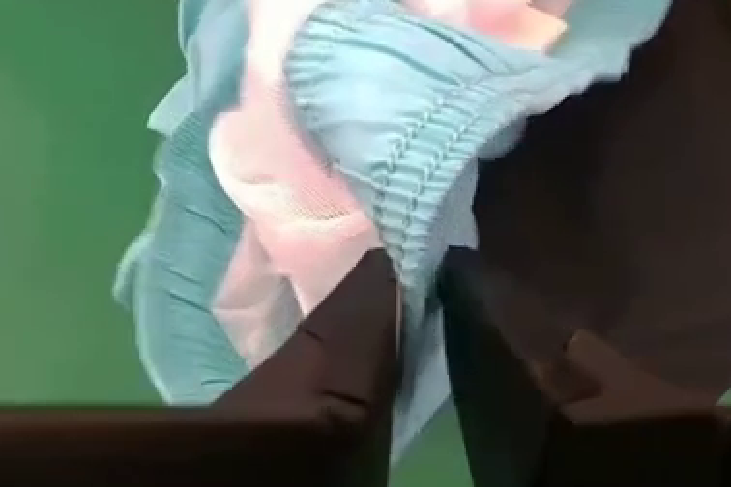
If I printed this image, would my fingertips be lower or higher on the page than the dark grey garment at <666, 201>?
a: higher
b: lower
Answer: b
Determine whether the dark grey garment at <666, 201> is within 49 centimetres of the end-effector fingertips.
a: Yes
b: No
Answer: a
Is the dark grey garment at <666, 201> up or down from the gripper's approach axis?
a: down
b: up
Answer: a
